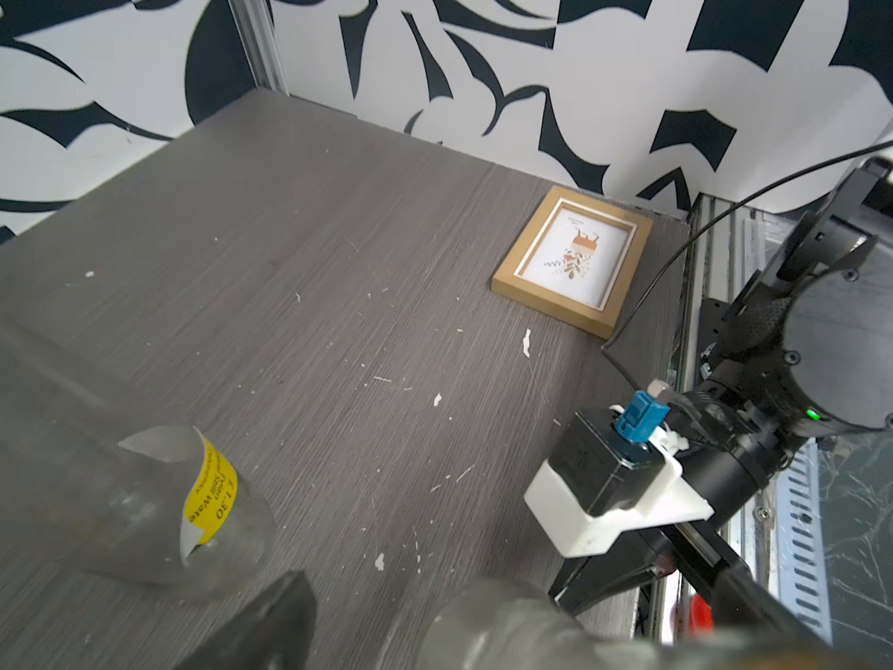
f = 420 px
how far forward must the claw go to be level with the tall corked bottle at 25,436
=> 6.2 centimeters
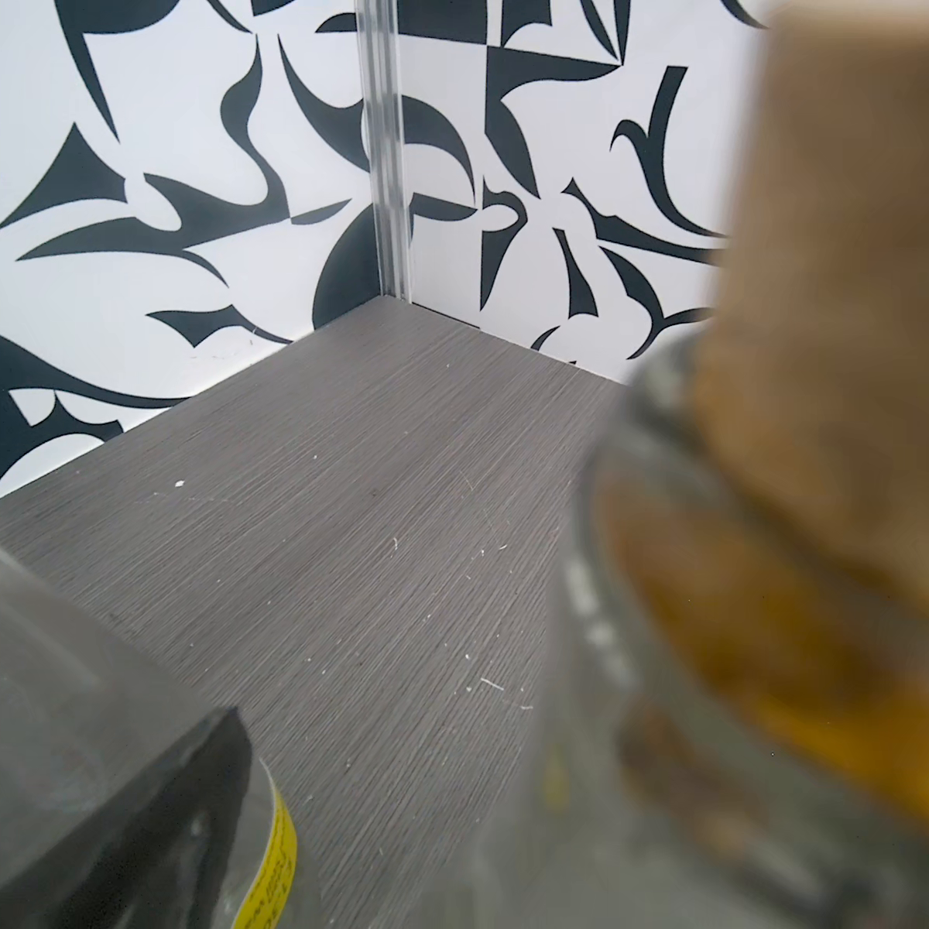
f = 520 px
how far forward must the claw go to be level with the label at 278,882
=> 3.6 centimeters
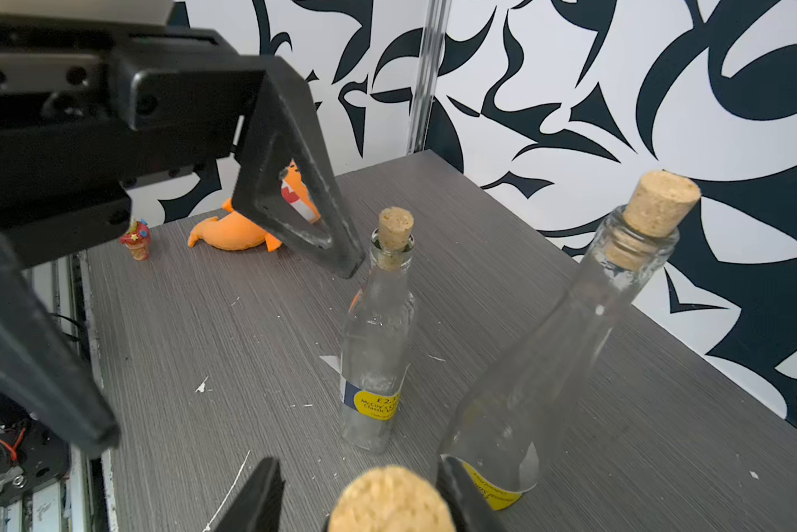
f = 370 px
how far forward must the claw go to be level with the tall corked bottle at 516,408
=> 10.9 centimeters
